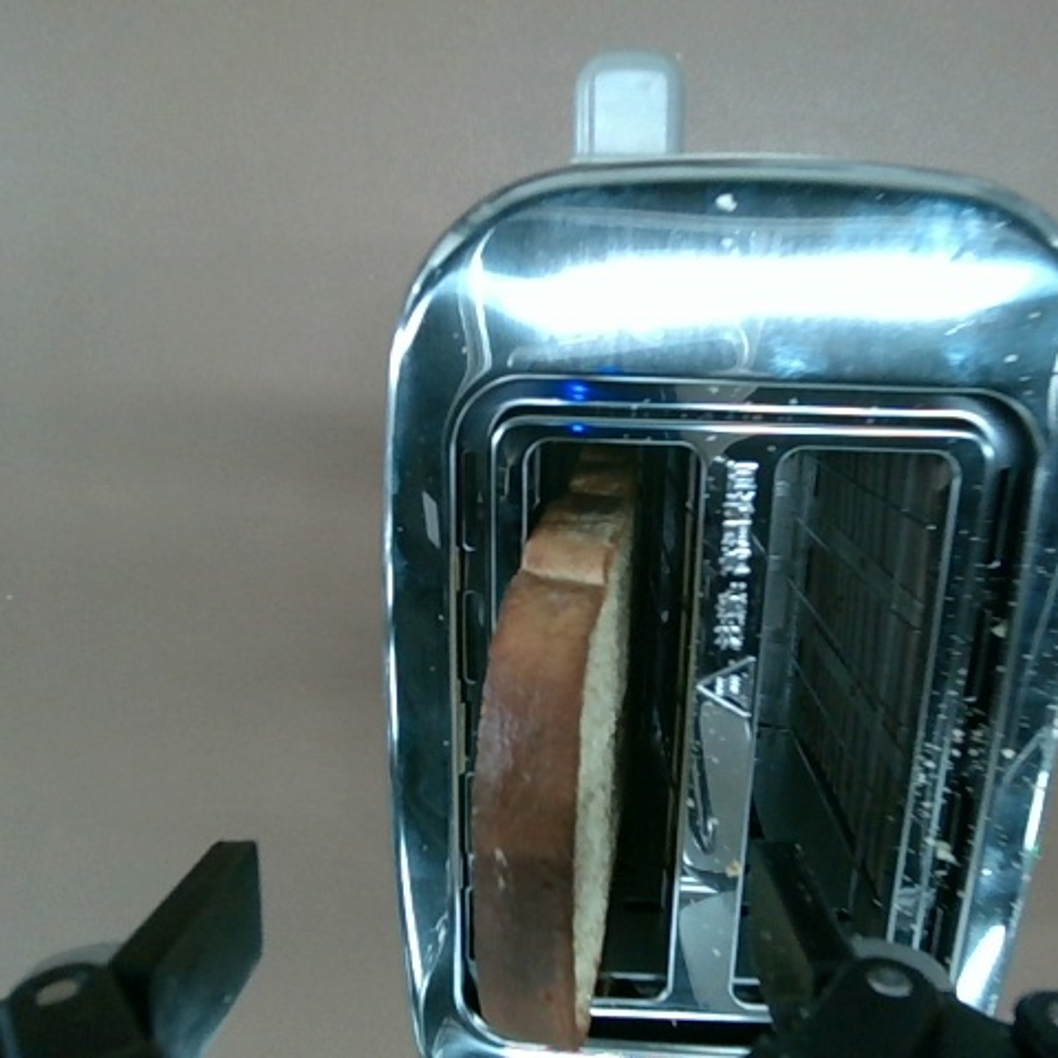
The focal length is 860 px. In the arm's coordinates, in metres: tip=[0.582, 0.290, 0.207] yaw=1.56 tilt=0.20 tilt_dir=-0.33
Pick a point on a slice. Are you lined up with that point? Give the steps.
Slice: pixel (556, 682)
Going straight down, the gripper lands at: (506, 861)
Offset right in the picture: about 0.011 m
Offset up in the picture: about 0.041 m
Picture right, in the arm's axes = (cos(yaw), sin(yaw)) = (cos(1.56), sin(1.56)) = (0.011, 1.000)
Picture up, in the arm's axes = (-sin(yaw), cos(yaw)) = (-1.000, 0.011)
Move = offset right * picture right + offset up * picture up = 0.011 * (0.011, 1.000) + 0.041 * (-1.000, 0.011) = (-0.041, 0.011) m
Goal = tip + move = (0.582, 0.290) + (-0.041, 0.011) = (0.541, 0.301) m
Distance to move = sqrt((-0.041)^2 + 0.011^2) = 0.042 m
Lined up (within 0.02 m)? 0.042 >= 0.02, so no
